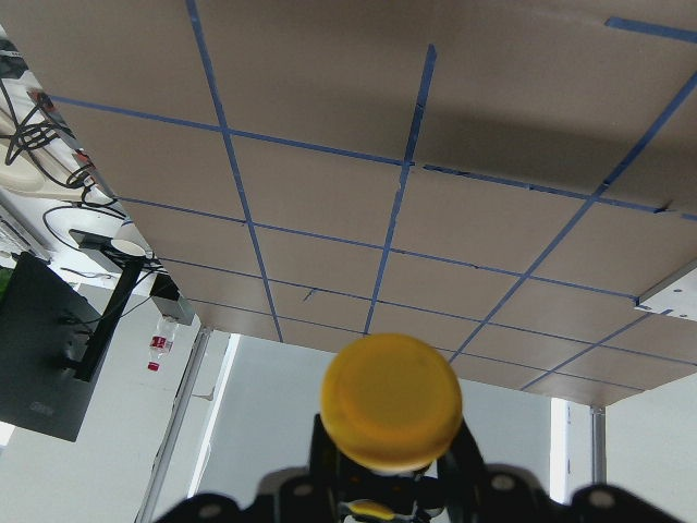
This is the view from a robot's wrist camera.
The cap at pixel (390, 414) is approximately four centimetres in width.
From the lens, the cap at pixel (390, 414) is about thirteen centimetres away.
